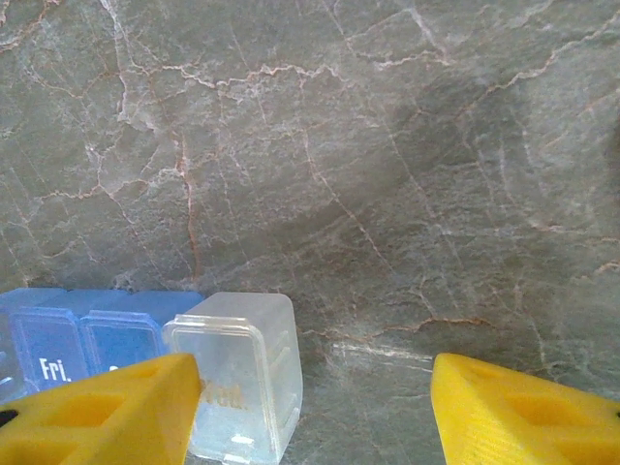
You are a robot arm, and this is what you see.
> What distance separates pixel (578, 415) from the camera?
2.5 inches.
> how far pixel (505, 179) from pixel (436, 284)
1.1 inches.
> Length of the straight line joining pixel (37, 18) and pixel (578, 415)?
6.5 inches.
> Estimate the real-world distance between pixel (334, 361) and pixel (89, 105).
4.2 inches.
